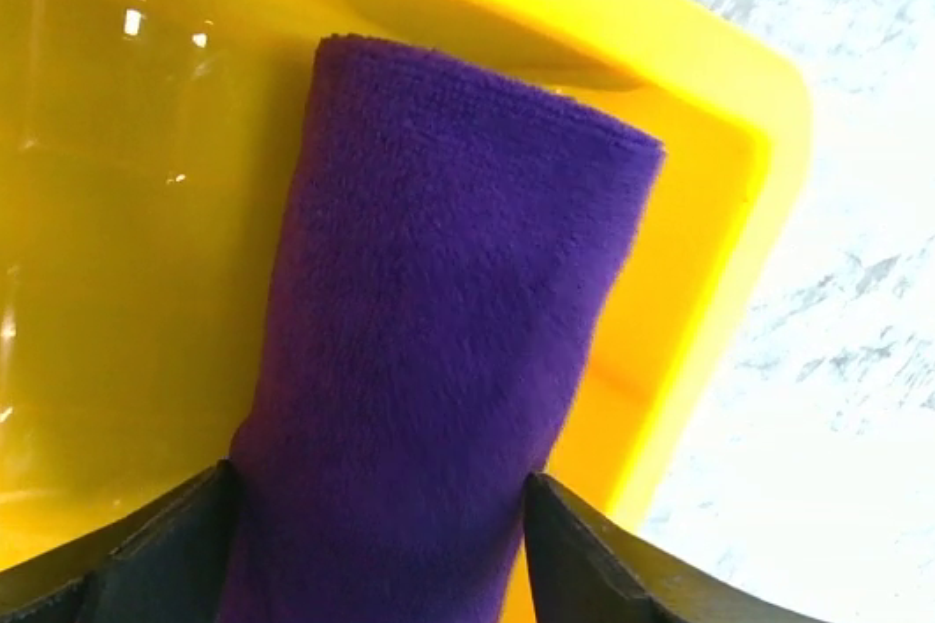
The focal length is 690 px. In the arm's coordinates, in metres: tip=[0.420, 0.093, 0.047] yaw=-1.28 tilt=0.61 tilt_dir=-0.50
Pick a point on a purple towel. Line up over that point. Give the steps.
Purple towel: at (465, 205)
Spot straight below the gripper: (378, 485)
Gap right in the picture ≈ 0.004 m
Gap up in the picture ≈ 0.063 m
Picture right, in the arm's axes = (cos(yaw), sin(yaw)) = (cos(-1.28), sin(-1.28)) = (0.287, -0.958)
Picture up, in the arm's axes = (-sin(yaw), cos(yaw)) = (0.958, 0.287)
Move = gap right · picture right + gap up · picture up = 0.004 · (0.287, -0.958) + 0.063 · (0.958, 0.287) = (0.062, 0.014) m
New position = tip + move = (0.420, 0.093) + (0.062, 0.014) = (0.482, 0.107) m
Length of the move = √(0.062² + 0.014²) = 0.064 m
Already lined up (within 0.02 m)? 0.064 ≥ 0.02, so no
